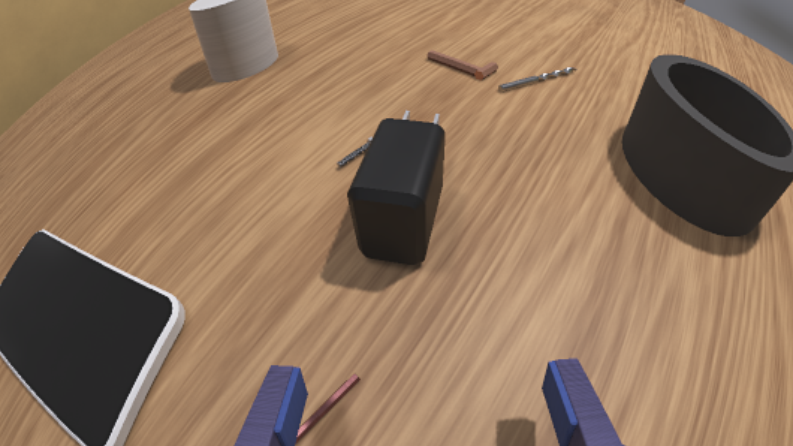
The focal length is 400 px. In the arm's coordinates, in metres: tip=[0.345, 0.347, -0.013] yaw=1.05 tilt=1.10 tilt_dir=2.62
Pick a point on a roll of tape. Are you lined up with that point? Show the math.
Roll of tape: pixel (702, 153)
Where the gripper would land, going straight down: (424, 401)
Offset right in the image ≈ 0.119 m
Offset up in the image ≈ 0.083 m
Image right, in the arm's axes = (cos(yaw), sin(yaw)) = (cos(1.05), sin(1.05)) = (0.498, 0.867)
Image up, in the arm's axes = (-sin(yaw), cos(yaw)) = (-0.867, 0.498)
Move = offset right · image right + offset up · image up = 0.119 · (0.498, 0.867) + 0.083 · (-0.867, 0.498) = (-0.013, 0.145) m
Target = tip + move = (0.345, 0.347) + (-0.013, 0.145) = (0.332, 0.492) m
Length of the move = √((-0.013)² + 0.145²) = 0.146 m
Lined up (within 0.02 m)? 0.146 ≥ 0.02, so no
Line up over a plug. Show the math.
Plug: pixel (398, 190)
Where the gripper would land, going straight down: (424, 401)
Offset right in the image ≈ -0.008 m
Offset up in the image ≈ 0.053 m
Image right, in the arm's axes = (cos(yaw), sin(yaw)) = (cos(1.05), sin(1.05)) = (0.498, 0.867)
Image up, in the arm's axes = (-sin(yaw), cos(yaw)) = (-0.867, 0.498)
Move = offset right · image right + offset up · image up = -0.008 · (0.498, 0.867) + 0.053 · (-0.867, 0.498) = (-0.050, 0.019) m
Target = tip + move = (0.345, 0.347) + (-0.050, 0.019) = (0.295, 0.366) m
Length of the move = √((-0.050)² + 0.019²) = 0.053 m
Already lined up (within 0.02 m)? 0.053 ≥ 0.02, so no
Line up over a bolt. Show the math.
Bolt: pixel (353, 154)
Where the gripper would land, going straight down: (424, 401)
Offset right in the image ≈ -0.031 m
Offset up in the image ≈ 0.112 m
Image right, in the arm's axes = (cos(yaw), sin(yaw)) = (cos(1.05), sin(1.05)) = (0.498, 0.867)
Image up, in the arm's axes = (-sin(yaw), cos(yaw)) = (-0.867, 0.498)
Move = offset right · image right + offset up · image up = -0.031 · (0.498, 0.867) + 0.112 · (-0.867, 0.498) = (-0.113, 0.029) m
Target = tip + move = (0.345, 0.347) + (-0.113, 0.029) = (0.232, 0.376) m
Length of the move = √((-0.113)² + 0.029²) = 0.117 m
Already lined up (within 0.02 m)? 0.117 ≥ 0.02, so no
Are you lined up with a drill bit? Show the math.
Drill bit: pixel (533, 80)
Where the gripper would land, going straight down: (424, 401)
Offset right in the image ≈ 0.069 m
Offset up in the image ≈ 0.185 m
Image right, in the arm's axes = (cos(yaw), sin(yaw)) = (cos(1.05), sin(1.05)) = (0.498, 0.867)
Image up, in the arm's axes = (-sin(yaw), cos(yaw)) = (-0.867, 0.498)
Move = offset right · image right + offset up · image up = 0.069 · (0.498, 0.867) + 0.185 · (-0.867, 0.498) = (-0.126, 0.152) m
Target = tip + move = (0.345, 0.347) + (-0.126, 0.152) = (0.219, 0.499) m
Length of the move = √((-0.126)² + 0.152²) = 0.197 m
Lined up (within 0.02 m)? 0.197 ≥ 0.02, so no
